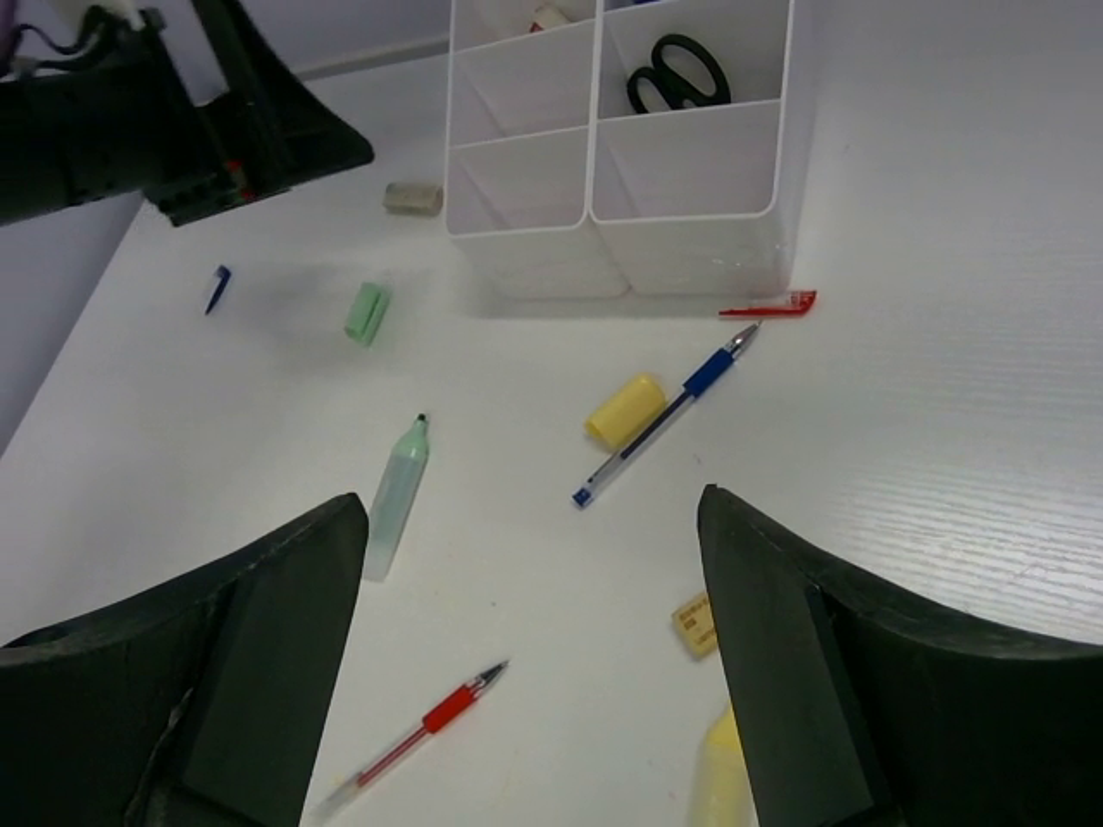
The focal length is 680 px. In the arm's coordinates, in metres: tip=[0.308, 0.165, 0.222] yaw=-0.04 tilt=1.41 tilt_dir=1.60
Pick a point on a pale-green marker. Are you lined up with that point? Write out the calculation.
Pale-green marker: pixel (392, 503)
Going straight down, the gripper lands at: (731, 660)
Gap right in the picture ≈ -0.186 m
Gap up in the picture ≈ 0.104 m
Picture right, in the arm's axes = (cos(yaw), sin(yaw)) = (cos(-0.04), sin(-0.04)) = (0.999, -0.040)
Picture up, in the arm's axes = (-sin(yaw), cos(yaw)) = (0.040, 0.999)
Move = gap right · picture right + gap up · picture up = -0.186 · (0.999, -0.040) + 0.104 · (0.040, 0.999) = (-0.182, 0.111) m
Target = tip + move = (0.308, 0.165) + (-0.182, 0.111) = (0.126, 0.276) m
Length of the move = √((-0.182)² + 0.111²) = 0.213 m
Lined up (within 0.02 m)? 0.213 ≥ 0.02, so no
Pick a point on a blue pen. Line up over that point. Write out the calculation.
Blue pen: pixel (721, 360)
Going straight down, the gripper lands at: (731, 660)
Gap right in the picture ≈ 0.018 m
Gap up in the picture ≈ 0.147 m
Picture right, in the arm's axes = (cos(yaw), sin(yaw)) = (cos(-0.04), sin(-0.04)) = (0.999, -0.040)
Picture up, in the arm's axes = (-sin(yaw), cos(yaw)) = (0.040, 0.999)
Move = gap right · picture right + gap up · picture up = 0.018 · (0.999, -0.040) + 0.147 · (0.040, 0.999) = (0.024, 0.146) m
Target = tip + move = (0.308, 0.165) + (0.024, 0.146) = (0.332, 0.311) m
Length of the move = √(0.024² + 0.146²) = 0.148 m
Lined up to begin with (within 0.02 m)? 0.148 ≥ 0.02, so no
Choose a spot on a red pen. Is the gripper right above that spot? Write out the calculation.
Red pen: pixel (473, 690)
Going straight down, the gripper lands at: (731, 660)
Gap right in the picture ≈ -0.131 m
Gap up in the picture ≈ -0.004 m
Picture right, in the arm's axes = (cos(yaw), sin(yaw)) = (cos(-0.04), sin(-0.04)) = (0.999, -0.040)
Picture up, in the arm's axes = (-sin(yaw), cos(yaw)) = (0.040, 0.999)
Move = gap right · picture right + gap up · picture up = -0.131 · (0.999, -0.040) + (-0.004) · (0.040, 0.999) = (-0.131, 0.001) m
Target = tip + move = (0.308, 0.165) + (-0.131, 0.001) = (0.177, 0.166) m
Length of the move = √((-0.131)² + 0.001²) = 0.131 m
Lined up (within 0.02 m)? 0.131 ≥ 0.02, so no
